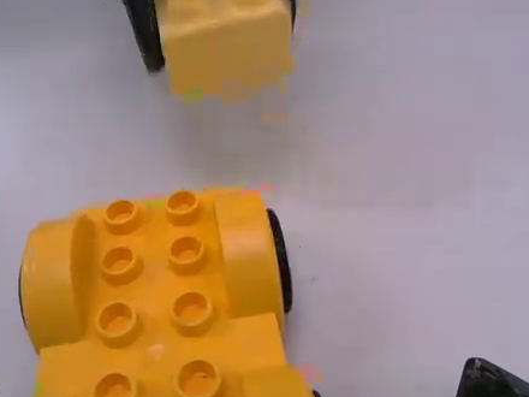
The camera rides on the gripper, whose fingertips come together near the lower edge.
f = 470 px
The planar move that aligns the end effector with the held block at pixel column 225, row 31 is 0.1 cm to the left and 6.2 cm up.
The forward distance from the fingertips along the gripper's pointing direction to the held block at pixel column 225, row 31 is 5.6 cm.
